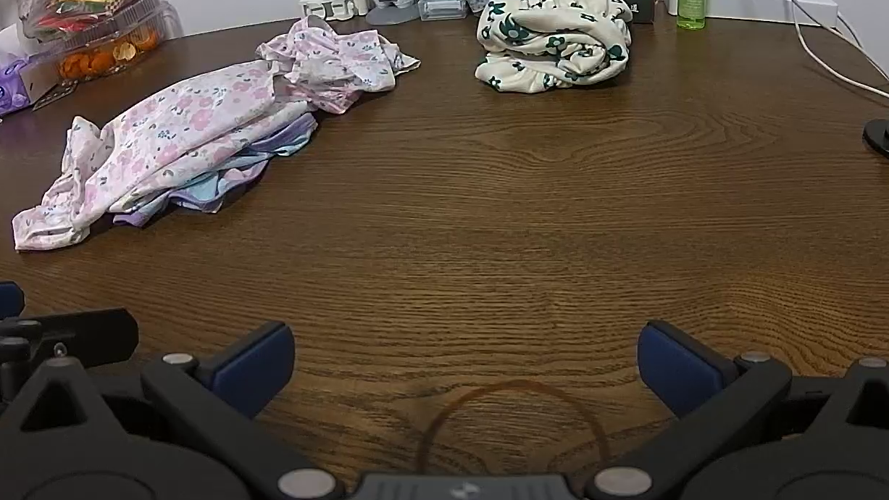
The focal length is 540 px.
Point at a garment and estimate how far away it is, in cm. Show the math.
Pixel: (562, 32)
Edges: (477, 35), (629, 35)
Span in the image = 629 − 477 = 152 px
Physical span ≈ 12.8 cm
Depth = focal length × physical span ÷ span in the image = 540 × 12.8 ÷ 152 = 45.5 cm
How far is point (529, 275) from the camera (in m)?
0.28
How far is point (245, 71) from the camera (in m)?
0.43
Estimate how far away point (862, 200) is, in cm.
28.6
